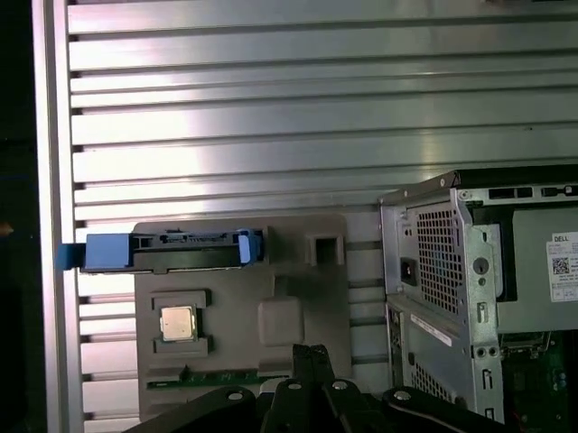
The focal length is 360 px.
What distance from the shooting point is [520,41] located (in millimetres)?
384

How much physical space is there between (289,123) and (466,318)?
0.256 meters

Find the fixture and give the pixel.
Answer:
(298, 270)

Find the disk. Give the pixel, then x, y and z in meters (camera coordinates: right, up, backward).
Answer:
[163,251], at (-0.077, -0.019, -0.217)

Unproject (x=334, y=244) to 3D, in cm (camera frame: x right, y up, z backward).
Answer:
(4.4, -2.3, -34.5)

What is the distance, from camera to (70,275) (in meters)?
0.366

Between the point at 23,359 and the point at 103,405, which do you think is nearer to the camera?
the point at 103,405

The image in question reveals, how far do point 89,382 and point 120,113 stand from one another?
0.922 ft

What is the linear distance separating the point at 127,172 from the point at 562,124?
1.536 ft

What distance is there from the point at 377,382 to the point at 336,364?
4.9cm

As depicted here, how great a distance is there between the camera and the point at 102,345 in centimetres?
36.4

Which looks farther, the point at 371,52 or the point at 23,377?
the point at 23,377

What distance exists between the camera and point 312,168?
376 mm

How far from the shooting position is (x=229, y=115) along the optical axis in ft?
1.231

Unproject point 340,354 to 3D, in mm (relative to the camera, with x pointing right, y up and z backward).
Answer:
(52, -136, -363)

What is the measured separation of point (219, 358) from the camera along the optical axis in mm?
358

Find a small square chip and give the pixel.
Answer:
(178,322)

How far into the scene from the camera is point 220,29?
377 millimetres

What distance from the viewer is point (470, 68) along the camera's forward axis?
382 millimetres

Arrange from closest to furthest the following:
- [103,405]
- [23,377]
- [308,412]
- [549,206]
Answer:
[308,412]
[549,206]
[103,405]
[23,377]
